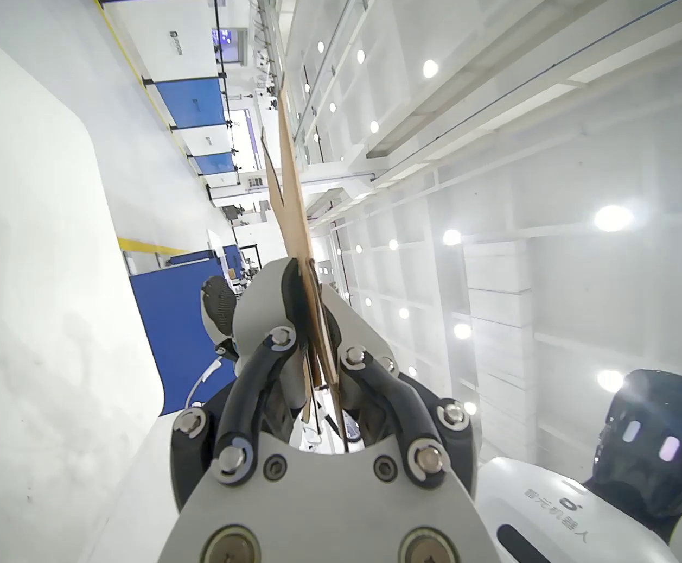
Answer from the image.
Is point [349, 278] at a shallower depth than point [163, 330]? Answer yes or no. No
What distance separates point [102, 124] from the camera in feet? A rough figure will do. 6
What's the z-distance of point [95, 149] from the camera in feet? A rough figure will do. 6
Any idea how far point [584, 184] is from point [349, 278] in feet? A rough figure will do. 19
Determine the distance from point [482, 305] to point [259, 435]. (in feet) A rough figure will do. 15
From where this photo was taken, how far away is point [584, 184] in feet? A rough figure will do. 9
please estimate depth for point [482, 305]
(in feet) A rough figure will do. 13
